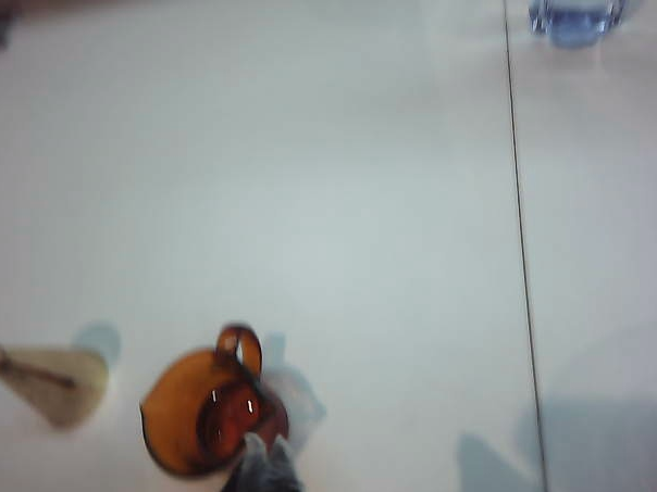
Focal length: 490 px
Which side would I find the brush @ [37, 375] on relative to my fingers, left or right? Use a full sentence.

For alignment with the brush @ [37, 375], the direction of travel is left.

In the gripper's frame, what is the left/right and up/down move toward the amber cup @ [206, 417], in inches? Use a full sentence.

In the tool frame, pointing the fingers straight at the amber cup @ [206, 417] calls for a shift of 2.2 inches left and 5.5 inches down.

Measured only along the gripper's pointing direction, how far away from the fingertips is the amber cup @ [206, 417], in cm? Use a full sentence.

The fingertips would draw level with the amber cup @ [206, 417] after a forward move of 12.8 centimeters.

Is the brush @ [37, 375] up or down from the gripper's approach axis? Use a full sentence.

To aim directly at the brush @ [37, 375], the end effector must shift, in its own frame, down.

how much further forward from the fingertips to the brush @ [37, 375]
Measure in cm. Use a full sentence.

Projected onto the approach axis, the distance from the fingertips to the brush @ [37, 375] comes to 15.0 centimeters.

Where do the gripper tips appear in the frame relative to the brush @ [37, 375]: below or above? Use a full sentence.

The gripper tips appear below the brush @ [37, 375] in the frame.

